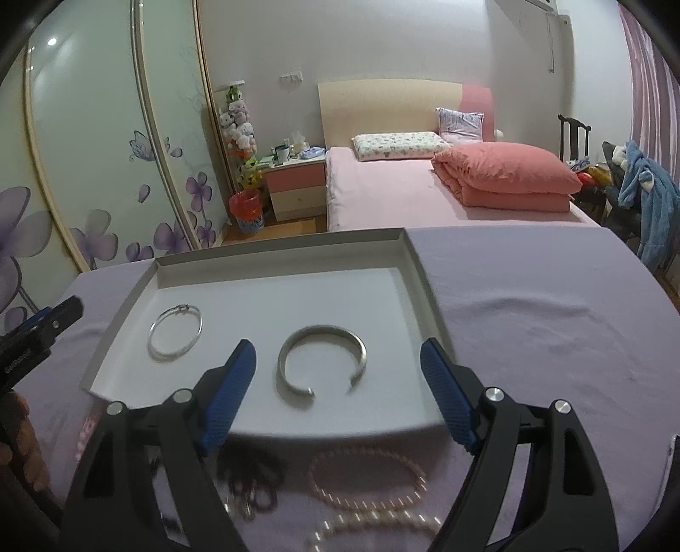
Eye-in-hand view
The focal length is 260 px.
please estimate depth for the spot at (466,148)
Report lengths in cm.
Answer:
approximately 104.1cm
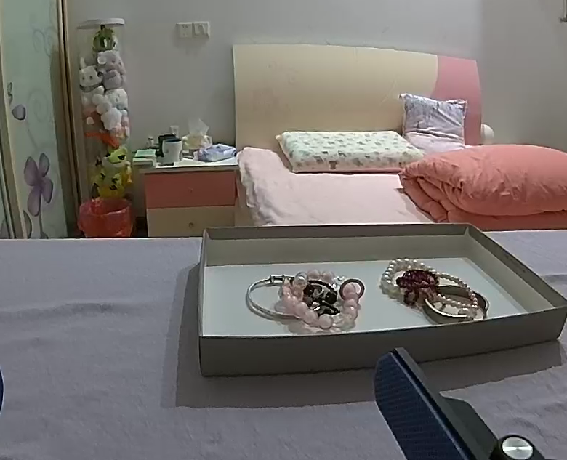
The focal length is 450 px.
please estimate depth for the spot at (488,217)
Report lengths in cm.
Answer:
approximately 133.9cm
